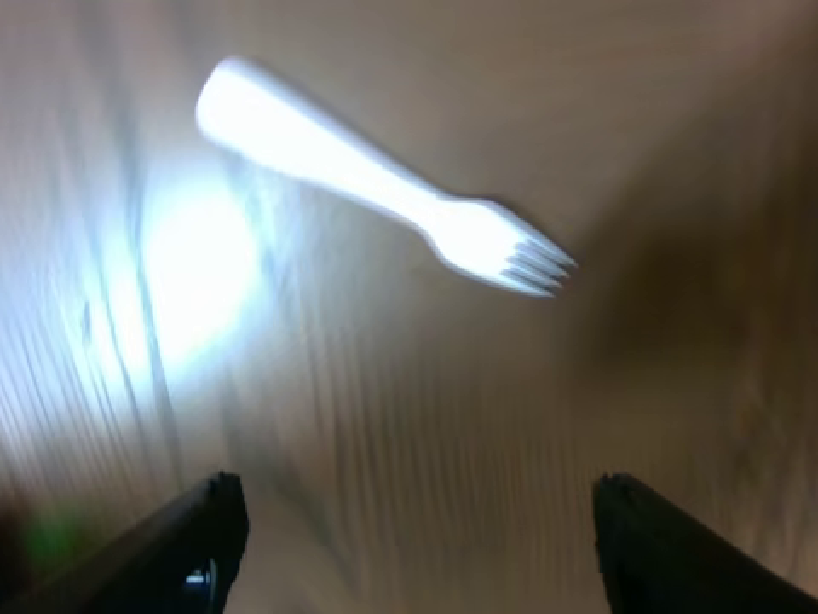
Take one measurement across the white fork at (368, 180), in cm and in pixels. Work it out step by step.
Actual size: about 16.7 cm
Endpoints: (205, 86), (556, 288)
Apparent size = sqrt((556 - 205)^2 + (288 - 86)^2) = 405 px
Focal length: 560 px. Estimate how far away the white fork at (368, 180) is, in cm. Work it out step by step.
Depth = focal length * actual size / apparent size = 560 * 16.7 / 405 = 23.1 cm
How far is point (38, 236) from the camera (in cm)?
24.9
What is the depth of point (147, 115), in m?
0.230
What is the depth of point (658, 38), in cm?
20.6
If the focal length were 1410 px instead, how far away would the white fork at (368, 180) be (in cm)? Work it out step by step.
Depth = focal length * actual size / apparent size = 1410 * 16.7 / 405 = 58.1 cm
